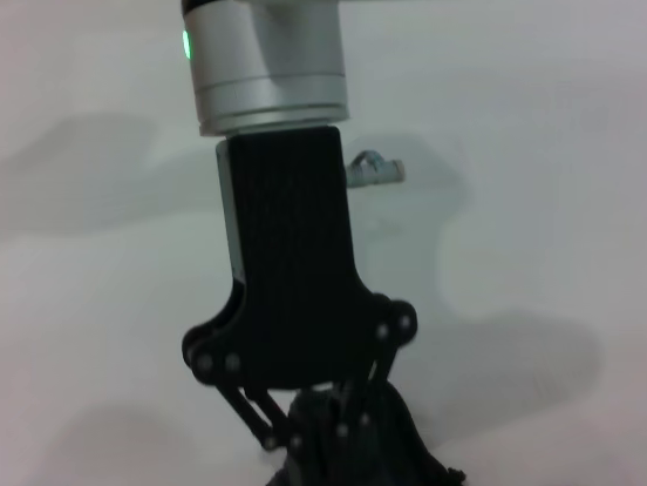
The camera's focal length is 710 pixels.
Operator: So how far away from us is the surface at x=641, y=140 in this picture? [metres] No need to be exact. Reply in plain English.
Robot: 0.48 metres, roughly.
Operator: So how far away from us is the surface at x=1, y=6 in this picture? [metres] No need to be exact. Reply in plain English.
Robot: 0.62 metres, roughly.
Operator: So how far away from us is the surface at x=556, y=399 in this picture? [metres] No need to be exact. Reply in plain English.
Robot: 0.35 metres, roughly.
